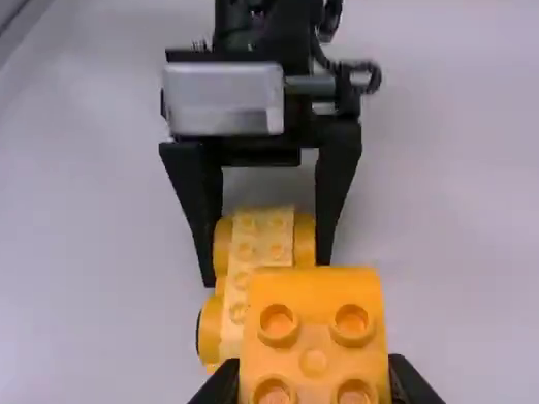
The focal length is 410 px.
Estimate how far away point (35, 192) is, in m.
0.274
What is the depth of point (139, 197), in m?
0.271
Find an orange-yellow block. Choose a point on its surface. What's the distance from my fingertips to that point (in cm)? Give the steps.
Where the fingertips would meet: at (318, 379), depth ≈ 9.5 cm
Orange-yellow block: at (315, 402), depth ≈ 8.1 cm
Ahead = object depth − fingertip depth = 8.1 − 9.5 = -1.4 cm
Right of the fingertips ≈ -0.1 cm
Down from the fingertips ≈ 0.0 cm
Total distance = √(ahead² + right² + down²) = √((-1.4)² + (-0.1)² + 0.0²) = 1.4 cm
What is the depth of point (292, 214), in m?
0.213
